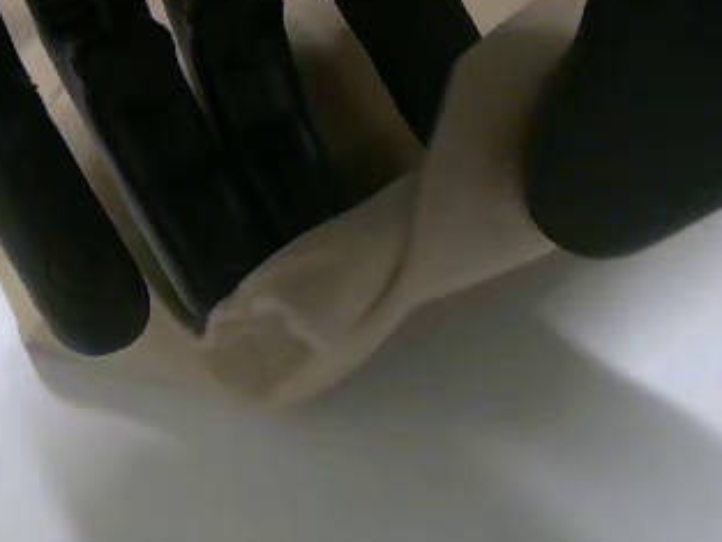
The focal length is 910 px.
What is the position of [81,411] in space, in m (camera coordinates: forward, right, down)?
(0.193, -0.061, 0.031)

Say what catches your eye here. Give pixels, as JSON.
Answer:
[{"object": "shorts", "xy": [358, 252]}]

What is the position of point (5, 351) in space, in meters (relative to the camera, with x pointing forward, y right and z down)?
(0.221, -0.088, 0.020)

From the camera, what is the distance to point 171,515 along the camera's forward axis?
0.16 meters

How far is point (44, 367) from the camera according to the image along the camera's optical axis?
210 millimetres

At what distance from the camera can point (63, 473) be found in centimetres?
18.1

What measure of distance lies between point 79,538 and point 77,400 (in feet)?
0.13

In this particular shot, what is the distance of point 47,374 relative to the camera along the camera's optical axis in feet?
0.68

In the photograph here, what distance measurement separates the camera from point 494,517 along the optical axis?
14.4 centimetres

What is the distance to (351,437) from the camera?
0.17 meters

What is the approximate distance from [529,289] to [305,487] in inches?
2.38

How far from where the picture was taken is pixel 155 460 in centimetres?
17.5

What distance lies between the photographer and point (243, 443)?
0.561 feet
